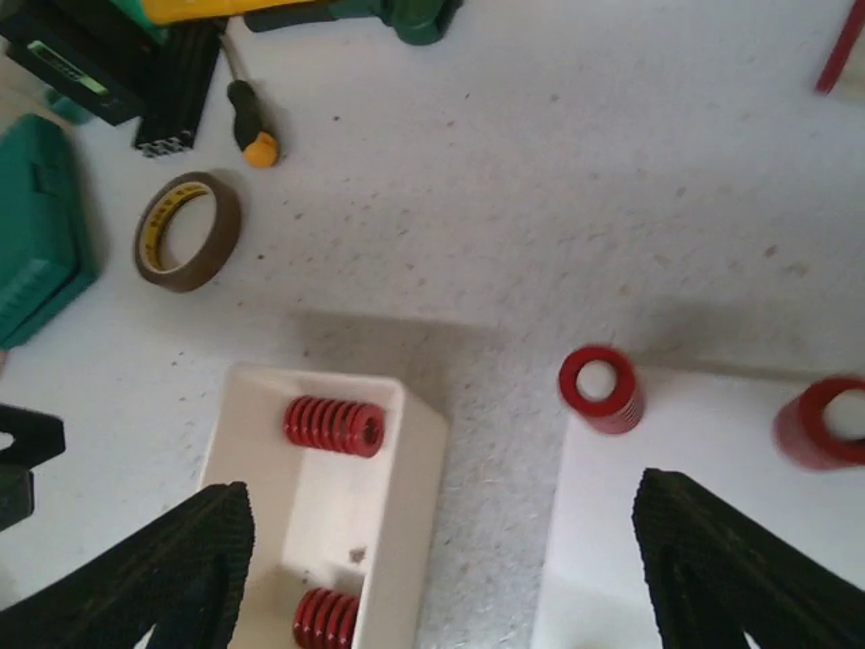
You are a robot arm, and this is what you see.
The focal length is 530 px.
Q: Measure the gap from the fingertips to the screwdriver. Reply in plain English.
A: About 367 millimeters straight-line.
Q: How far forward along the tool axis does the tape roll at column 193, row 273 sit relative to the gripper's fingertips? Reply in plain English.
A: Approximately 301 millimeters.
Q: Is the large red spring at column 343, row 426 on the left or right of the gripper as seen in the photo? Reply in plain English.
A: Left, I think.
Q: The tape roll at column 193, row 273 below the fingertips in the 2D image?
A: No.
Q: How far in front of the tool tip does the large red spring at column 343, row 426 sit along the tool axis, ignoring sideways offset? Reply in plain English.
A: It's 161 millimeters.
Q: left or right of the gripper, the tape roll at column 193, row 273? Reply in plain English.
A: That's left.
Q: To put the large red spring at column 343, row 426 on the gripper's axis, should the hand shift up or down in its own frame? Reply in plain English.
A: Go down.
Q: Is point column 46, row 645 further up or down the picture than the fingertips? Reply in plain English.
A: Point column 46, row 645 is further down in the picture.
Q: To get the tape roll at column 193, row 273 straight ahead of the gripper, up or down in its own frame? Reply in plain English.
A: It's down in the gripper's frame.
